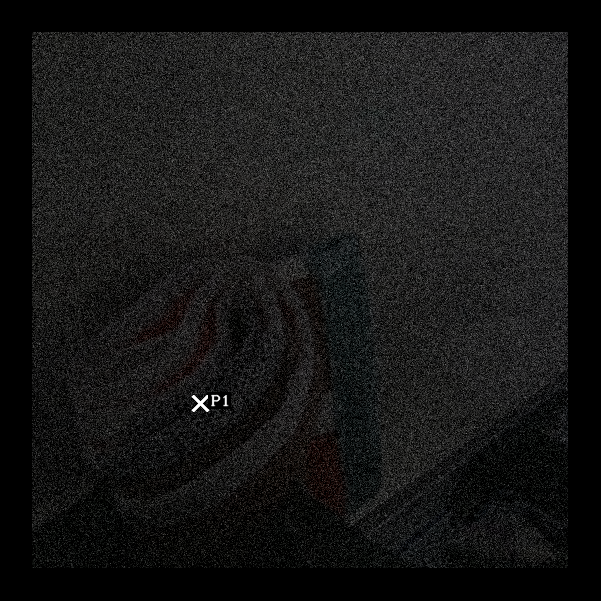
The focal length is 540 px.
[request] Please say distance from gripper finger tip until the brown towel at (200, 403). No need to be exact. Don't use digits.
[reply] five centimetres
